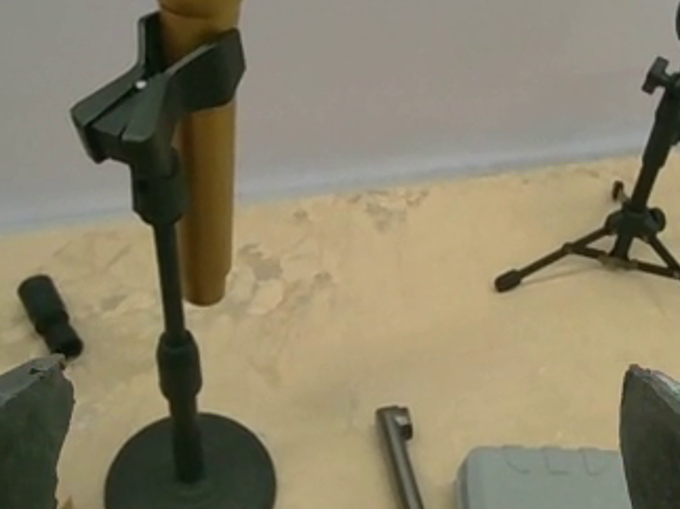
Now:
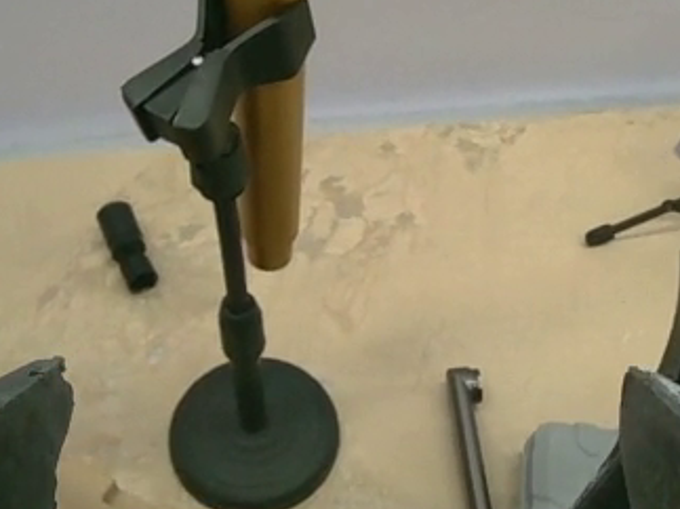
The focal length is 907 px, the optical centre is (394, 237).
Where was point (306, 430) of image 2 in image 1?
[243, 478]
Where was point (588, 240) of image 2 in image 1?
[497, 286]
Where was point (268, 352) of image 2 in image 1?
[203, 398]
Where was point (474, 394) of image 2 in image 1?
[405, 430]
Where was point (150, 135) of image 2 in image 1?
[96, 156]
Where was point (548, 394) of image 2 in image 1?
[474, 427]
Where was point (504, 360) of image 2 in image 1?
[429, 400]
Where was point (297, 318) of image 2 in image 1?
[225, 376]
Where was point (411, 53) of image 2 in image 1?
[317, 126]
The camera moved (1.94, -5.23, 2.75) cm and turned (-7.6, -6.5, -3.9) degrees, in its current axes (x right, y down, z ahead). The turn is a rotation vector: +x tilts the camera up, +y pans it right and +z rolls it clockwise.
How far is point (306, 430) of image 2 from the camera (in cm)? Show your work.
Match in image 1: (243, 478)
Lens distortion: small
With the camera's turn undone = (243, 478) rotated by (7.6, 6.5, 3.9) degrees = (338, 344)
Disparity in y = 344 − 430 = -86 px
Pixels from centre = 344 − 237 = 107 px
Depth = (focal length × move down − pixels from centre × move ahead) / disparity = (907 × (-5.23) − 107 × 2.75) / (-86) = (-4743.61 − 294.25) / (-86) = -5037.86 / (-86) = 58.6 cm
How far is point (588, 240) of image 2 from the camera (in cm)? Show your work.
Match in image 1: (497, 286)
Lens distortion: small
With the camera's turn undone = (497, 286) rotated by (7.6, 6.5, 3.9) degrees = (604, 176)
Disparity in y = 176 − 240 = -64 px
Pixels from centre = 176 − 237 = -61 px
Depth = (focal length × move down − pixels from centre × move ahead) / disparity = (907 × (-5.23) − (-61) × 2.75) / (-64) = (-4743.61 − (-167.75)) / (-64) = -4575.86 / (-64) = 71.5 cm
